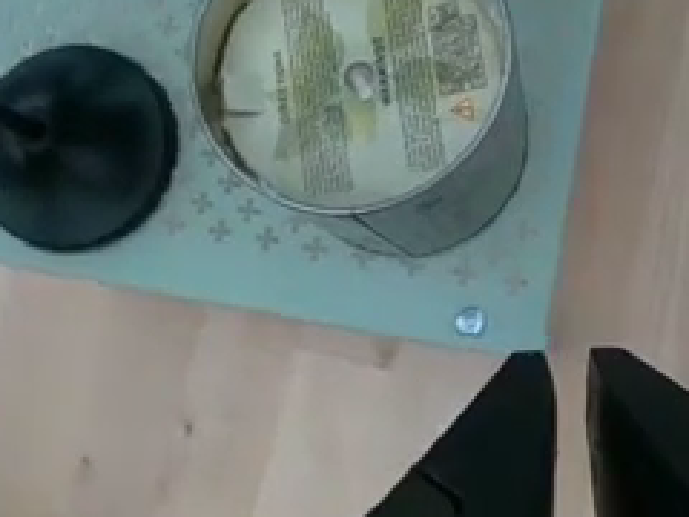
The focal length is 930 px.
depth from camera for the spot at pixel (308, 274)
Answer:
299 millimetres
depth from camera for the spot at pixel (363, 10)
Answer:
227 millimetres
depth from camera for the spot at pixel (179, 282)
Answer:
308 millimetres
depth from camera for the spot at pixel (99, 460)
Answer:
456 millimetres
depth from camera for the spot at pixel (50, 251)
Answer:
314 millimetres
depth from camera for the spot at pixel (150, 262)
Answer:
310 millimetres
